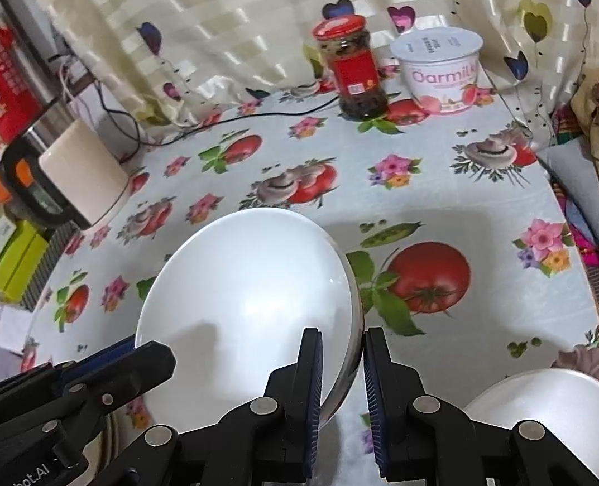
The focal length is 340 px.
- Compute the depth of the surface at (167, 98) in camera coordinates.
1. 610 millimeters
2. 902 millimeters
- 1
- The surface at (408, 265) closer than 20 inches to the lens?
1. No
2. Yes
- 2
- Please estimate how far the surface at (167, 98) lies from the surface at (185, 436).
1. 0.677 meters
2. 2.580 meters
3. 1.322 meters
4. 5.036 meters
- 1
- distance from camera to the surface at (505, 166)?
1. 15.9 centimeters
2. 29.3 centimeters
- 2
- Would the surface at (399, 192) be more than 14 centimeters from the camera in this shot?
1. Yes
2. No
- 1
